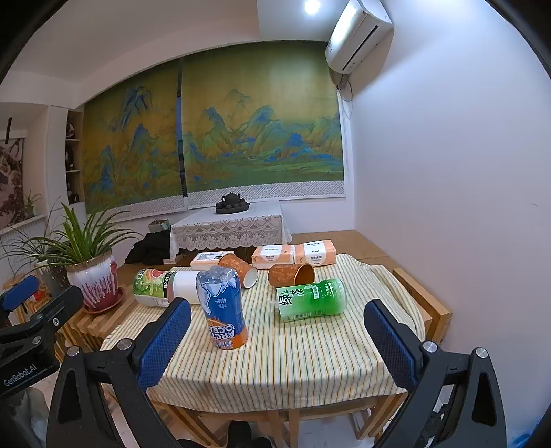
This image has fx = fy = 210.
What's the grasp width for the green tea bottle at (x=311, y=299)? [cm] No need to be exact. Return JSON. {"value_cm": 6}
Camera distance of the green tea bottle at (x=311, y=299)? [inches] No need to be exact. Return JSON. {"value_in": 13}
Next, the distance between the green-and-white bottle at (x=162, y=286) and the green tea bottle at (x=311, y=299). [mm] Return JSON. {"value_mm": 287}
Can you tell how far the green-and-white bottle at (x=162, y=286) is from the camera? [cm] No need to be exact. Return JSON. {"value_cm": 37}
